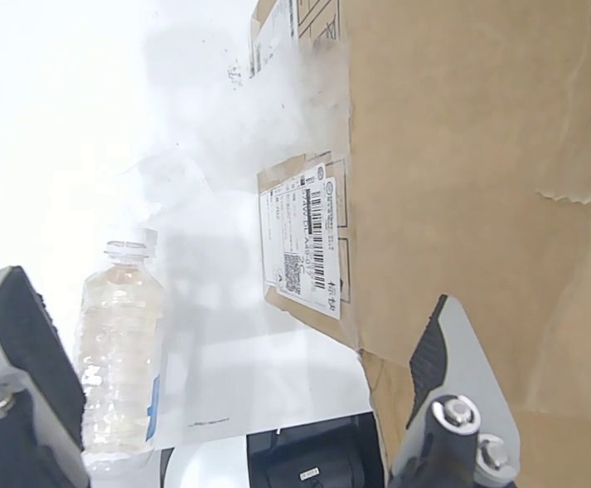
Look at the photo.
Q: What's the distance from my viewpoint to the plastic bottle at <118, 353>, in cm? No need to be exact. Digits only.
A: 27
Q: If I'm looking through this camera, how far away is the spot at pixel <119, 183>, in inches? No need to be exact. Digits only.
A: 12
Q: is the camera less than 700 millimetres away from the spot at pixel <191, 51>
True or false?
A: True
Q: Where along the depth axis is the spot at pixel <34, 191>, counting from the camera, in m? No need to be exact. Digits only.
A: 0.28
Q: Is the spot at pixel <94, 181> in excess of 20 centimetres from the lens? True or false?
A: True
